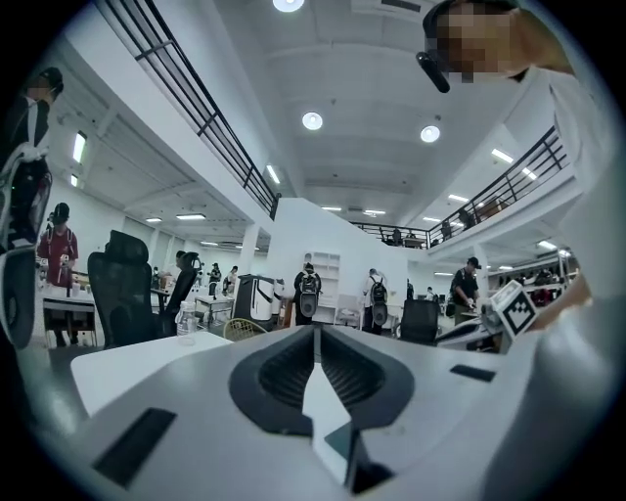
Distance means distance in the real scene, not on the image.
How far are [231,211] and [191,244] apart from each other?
408.0cm

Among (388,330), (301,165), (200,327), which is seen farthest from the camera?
(301,165)

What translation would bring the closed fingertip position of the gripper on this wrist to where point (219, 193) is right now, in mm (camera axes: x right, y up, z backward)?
(-1790, 1121, -2221)

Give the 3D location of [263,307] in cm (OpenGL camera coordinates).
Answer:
(-105.3, -113.6, -274.6)

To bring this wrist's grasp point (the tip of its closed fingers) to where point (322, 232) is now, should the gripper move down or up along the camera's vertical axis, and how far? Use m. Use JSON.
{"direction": "up", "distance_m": 0.592}

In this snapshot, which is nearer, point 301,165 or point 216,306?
point 216,306

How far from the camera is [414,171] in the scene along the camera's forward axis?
5.216 metres

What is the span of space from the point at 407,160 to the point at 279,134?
16.174ft

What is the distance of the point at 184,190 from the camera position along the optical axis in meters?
2.317

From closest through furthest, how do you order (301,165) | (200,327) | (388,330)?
(200,327) < (388,330) < (301,165)

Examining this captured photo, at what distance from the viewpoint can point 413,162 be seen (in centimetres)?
482.5

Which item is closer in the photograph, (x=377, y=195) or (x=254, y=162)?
(x=254, y=162)

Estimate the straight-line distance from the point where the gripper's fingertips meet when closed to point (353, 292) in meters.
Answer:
3.900

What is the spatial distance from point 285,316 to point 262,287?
100.6 cm

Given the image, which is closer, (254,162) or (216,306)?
(216,306)

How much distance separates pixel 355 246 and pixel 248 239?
2.851 m

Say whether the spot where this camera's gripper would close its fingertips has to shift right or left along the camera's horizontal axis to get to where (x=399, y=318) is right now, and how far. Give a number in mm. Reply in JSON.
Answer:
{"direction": "right", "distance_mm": 2185}

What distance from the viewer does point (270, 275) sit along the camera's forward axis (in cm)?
405.1

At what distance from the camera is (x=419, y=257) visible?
5400 mm

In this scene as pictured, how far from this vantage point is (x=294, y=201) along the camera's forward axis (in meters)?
4.640

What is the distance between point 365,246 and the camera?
4051 millimetres

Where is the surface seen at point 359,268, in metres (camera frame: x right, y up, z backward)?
(1.171, -0.478, -3.897)

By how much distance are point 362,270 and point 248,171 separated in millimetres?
3913

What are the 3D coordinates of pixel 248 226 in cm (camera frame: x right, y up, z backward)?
(-174.6, 63.6, -359.5)

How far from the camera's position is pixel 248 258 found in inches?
134.31

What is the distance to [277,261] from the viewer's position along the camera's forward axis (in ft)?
13.598

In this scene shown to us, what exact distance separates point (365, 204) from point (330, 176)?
2.833 metres
